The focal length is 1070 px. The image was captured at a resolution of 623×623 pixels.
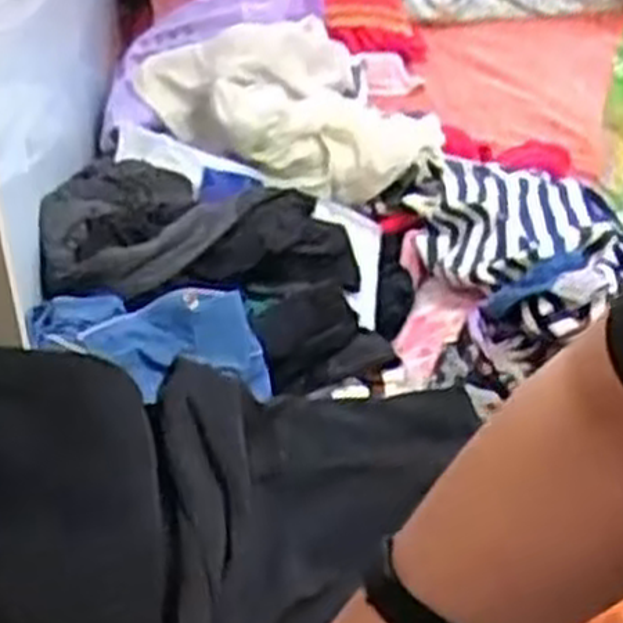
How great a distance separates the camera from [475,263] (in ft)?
4.488

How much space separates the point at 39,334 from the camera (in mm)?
1142

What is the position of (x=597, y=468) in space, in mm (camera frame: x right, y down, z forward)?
(125, 69, 469)

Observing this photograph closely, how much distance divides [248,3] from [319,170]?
451mm

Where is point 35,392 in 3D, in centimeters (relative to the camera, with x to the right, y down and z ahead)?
(-21.5, 6.3, 81.7)

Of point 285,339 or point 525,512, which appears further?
point 285,339

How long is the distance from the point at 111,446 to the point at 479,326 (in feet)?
1.975

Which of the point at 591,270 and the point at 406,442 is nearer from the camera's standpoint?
the point at 406,442

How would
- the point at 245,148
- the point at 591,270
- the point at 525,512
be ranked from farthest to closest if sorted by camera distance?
the point at 245,148 > the point at 591,270 > the point at 525,512

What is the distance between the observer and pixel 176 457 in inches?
32.96

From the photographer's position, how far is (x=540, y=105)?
2.312m

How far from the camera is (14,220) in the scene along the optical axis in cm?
152.0

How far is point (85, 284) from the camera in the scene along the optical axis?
1.194 m

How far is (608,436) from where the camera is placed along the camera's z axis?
1.520ft

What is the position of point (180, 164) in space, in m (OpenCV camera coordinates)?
(-0.189, -0.210, 1.552)

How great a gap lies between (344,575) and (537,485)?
415mm

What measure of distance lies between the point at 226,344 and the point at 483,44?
1.685 m

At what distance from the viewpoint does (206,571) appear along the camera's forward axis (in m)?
0.813

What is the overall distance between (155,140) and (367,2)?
108.7 centimetres

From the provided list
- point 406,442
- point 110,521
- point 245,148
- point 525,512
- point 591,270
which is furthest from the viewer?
point 245,148

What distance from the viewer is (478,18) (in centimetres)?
276.2

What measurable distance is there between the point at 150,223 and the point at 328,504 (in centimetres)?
54.2
